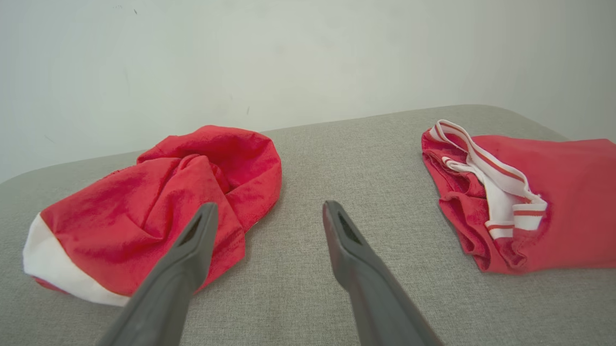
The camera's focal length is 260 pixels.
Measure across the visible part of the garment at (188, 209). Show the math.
Physical size: about 20.7 cm
Endpoints: (54, 288), (279, 157)
Apparent size = sqrt((279 - 54)^2 + (288 - 157)^2) = 260 px
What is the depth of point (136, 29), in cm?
55.3
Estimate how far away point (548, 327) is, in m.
0.157
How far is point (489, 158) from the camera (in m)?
0.230
